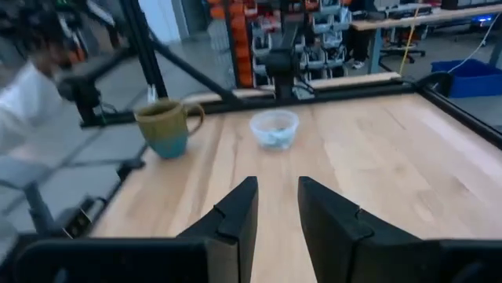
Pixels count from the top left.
gripper advance to level with the brown mug located at (167,128) ... 391 millimetres
the brown mug located at (167,128) lateral displacement ... 182 millimetres left
